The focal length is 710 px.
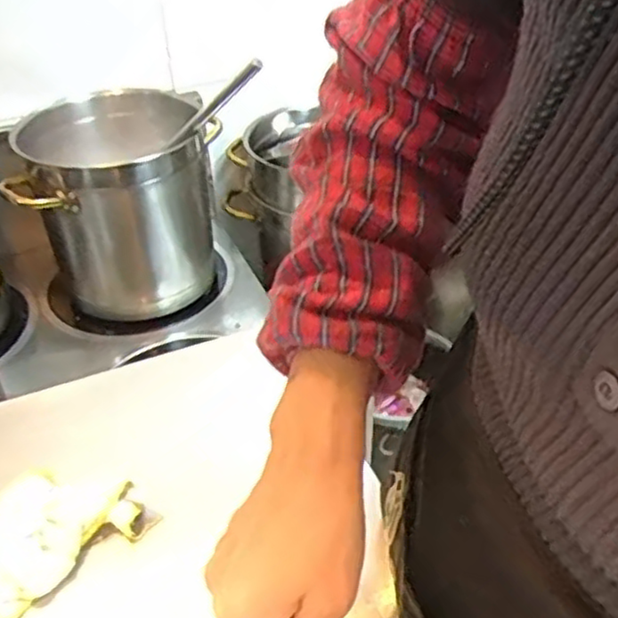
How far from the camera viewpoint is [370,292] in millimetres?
344

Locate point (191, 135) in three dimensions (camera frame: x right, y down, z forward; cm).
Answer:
(-18.4, -26.9, 110.3)

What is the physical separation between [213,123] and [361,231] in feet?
3.188

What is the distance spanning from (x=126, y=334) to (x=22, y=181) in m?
0.306

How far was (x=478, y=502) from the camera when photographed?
1.019 feet

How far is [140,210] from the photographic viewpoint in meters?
1.108

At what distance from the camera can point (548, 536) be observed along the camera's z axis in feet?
0.870

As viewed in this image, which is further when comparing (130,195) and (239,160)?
(239,160)

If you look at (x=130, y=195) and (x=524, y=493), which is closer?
(x=524, y=493)

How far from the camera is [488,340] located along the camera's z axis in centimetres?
27.1

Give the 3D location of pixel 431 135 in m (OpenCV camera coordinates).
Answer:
(0.061, -0.086, 0.351)

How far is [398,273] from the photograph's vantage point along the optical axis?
1.132 feet

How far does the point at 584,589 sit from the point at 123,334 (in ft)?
3.539

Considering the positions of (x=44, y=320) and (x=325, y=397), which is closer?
(x=325, y=397)

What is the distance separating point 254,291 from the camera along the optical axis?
1346 millimetres

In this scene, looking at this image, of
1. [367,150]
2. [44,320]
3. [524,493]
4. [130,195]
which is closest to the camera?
[524,493]

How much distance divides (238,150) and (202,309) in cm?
38.0

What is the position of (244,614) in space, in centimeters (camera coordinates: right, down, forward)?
(-3.0, 14.3, 32.7)

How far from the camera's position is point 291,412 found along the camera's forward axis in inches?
13.67

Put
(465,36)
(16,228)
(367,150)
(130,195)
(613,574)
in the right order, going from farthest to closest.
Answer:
1. (16,228)
2. (130,195)
3. (367,150)
4. (465,36)
5. (613,574)

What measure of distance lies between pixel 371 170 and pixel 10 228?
1155 mm

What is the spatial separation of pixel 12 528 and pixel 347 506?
27.9 centimetres

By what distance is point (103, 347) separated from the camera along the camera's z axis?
4.106ft
